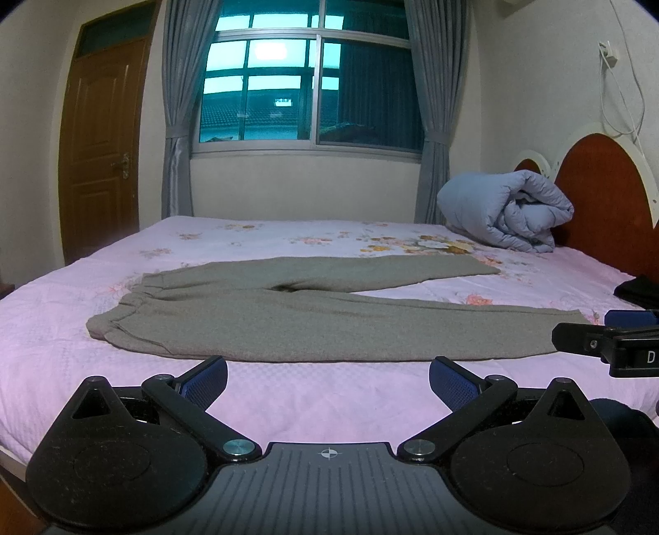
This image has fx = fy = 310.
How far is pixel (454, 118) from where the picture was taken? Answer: 6.1 feet
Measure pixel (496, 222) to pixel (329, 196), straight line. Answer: 3.8 feet
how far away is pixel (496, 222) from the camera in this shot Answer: 3.6 feet
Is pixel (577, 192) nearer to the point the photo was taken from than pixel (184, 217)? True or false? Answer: true
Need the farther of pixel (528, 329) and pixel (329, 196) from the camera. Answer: pixel (329, 196)
